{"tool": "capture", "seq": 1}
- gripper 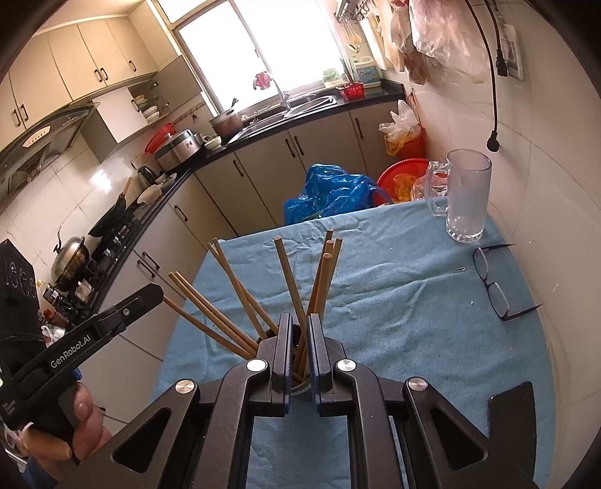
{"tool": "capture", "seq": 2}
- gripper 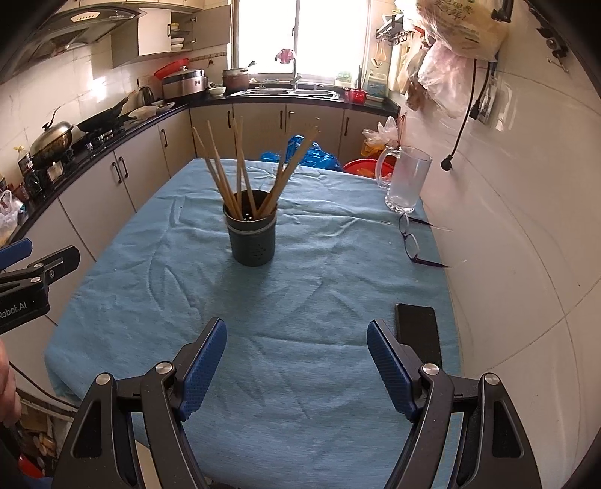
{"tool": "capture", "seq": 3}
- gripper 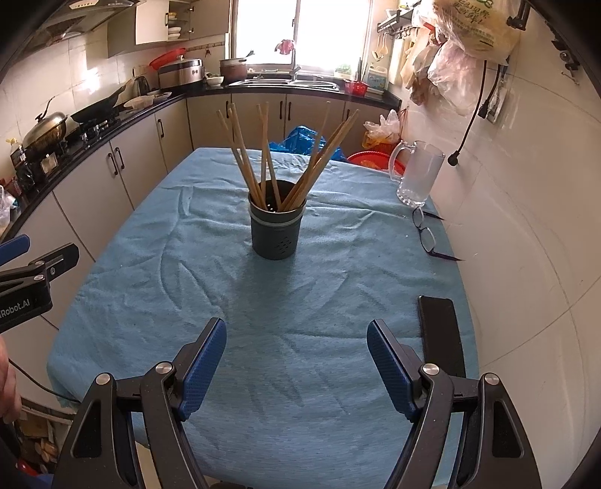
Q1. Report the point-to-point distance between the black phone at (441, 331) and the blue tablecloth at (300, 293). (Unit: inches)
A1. 9.1

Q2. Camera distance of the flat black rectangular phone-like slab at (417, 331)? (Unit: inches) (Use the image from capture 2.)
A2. 11.9

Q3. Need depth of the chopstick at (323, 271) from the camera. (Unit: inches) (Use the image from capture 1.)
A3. 7.0

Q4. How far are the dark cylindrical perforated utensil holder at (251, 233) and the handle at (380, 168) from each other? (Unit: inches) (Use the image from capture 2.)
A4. 14.5

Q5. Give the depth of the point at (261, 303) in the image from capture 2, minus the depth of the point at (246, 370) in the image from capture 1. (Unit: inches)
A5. 10.2

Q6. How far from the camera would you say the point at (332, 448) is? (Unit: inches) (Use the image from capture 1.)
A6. 8.6

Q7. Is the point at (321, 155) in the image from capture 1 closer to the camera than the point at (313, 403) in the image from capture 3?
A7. Nope.

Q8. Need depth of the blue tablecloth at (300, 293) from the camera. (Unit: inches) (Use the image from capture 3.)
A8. 13.0

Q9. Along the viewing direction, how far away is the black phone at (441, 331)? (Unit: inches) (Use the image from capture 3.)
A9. 11.6

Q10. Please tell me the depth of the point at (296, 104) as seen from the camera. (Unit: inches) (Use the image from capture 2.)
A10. 47.7

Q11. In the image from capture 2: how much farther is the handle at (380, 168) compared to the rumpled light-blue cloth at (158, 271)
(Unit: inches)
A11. 5.6

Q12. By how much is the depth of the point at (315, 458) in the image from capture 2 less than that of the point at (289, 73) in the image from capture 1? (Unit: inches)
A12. 45.4

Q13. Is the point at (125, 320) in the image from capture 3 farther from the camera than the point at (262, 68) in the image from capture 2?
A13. Nope.

